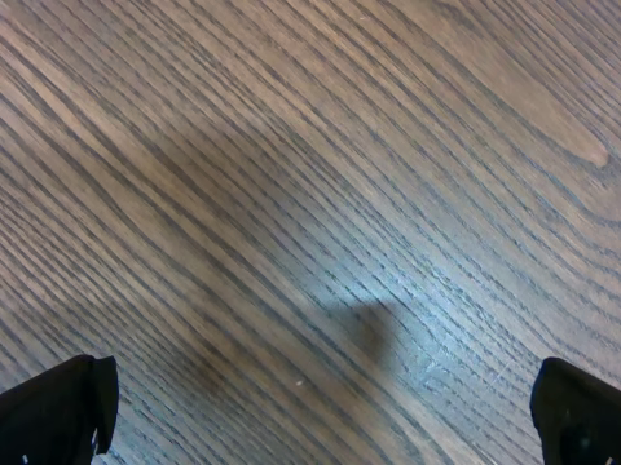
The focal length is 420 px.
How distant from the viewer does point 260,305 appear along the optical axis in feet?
0.477

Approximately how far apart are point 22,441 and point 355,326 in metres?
0.102

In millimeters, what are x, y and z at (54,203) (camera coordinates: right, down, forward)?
(-87, -10, 141)

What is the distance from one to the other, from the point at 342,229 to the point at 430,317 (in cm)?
4.5

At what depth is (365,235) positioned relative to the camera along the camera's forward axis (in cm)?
15.3

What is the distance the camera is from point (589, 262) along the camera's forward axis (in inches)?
6.37

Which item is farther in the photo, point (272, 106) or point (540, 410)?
point (272, 106)

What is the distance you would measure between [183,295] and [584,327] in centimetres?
14.9

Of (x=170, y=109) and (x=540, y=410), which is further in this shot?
(x=170, y=109)

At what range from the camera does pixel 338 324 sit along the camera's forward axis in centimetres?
14.8

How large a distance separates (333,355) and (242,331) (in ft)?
0.107

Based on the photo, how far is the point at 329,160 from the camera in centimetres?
15.4

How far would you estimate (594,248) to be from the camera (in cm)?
16.3

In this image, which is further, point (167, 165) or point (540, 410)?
point (167, 165)

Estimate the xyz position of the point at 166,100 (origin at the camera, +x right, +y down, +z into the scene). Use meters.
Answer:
(-0.052, -0.047, 0.150)

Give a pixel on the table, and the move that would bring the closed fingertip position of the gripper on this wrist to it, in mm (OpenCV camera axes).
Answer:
[413,194], offset (39, -48, 62)

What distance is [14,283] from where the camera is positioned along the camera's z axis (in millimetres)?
137

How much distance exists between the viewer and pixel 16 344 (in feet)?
0.443
